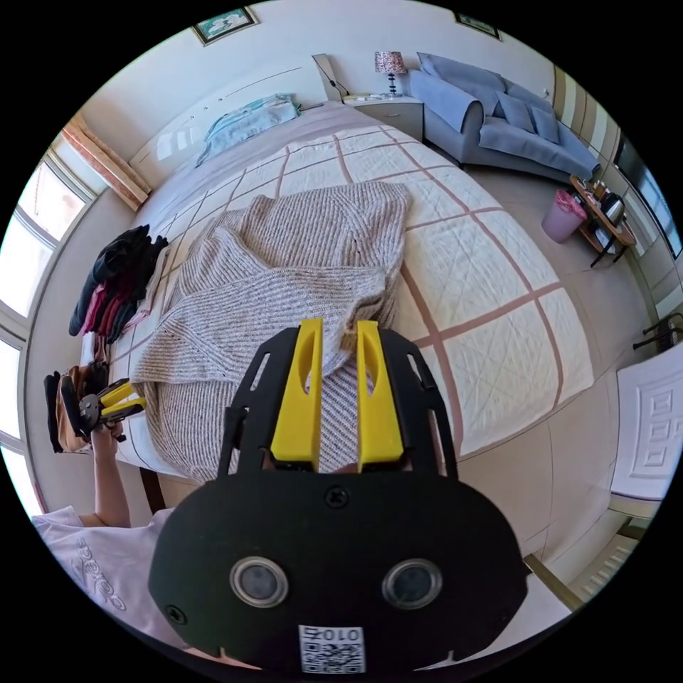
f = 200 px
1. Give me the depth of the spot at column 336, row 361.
22 centimetres
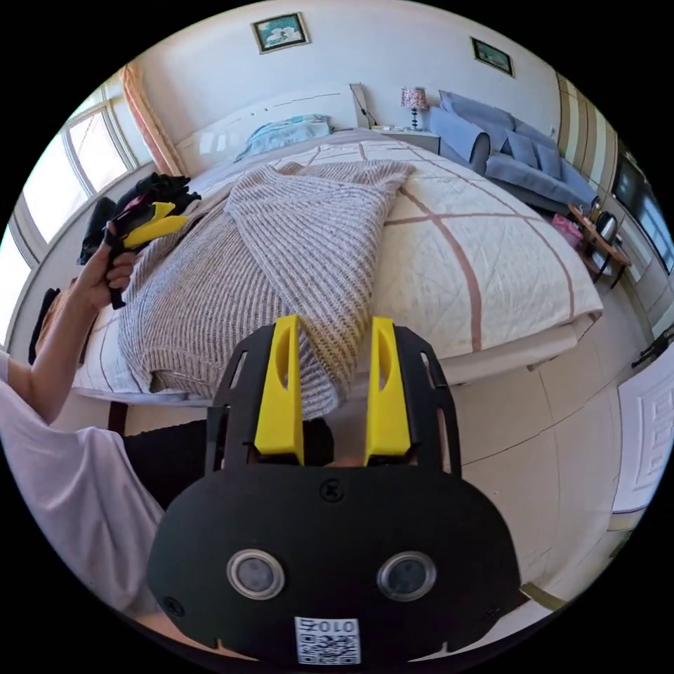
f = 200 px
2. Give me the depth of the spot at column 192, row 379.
22 centimetres
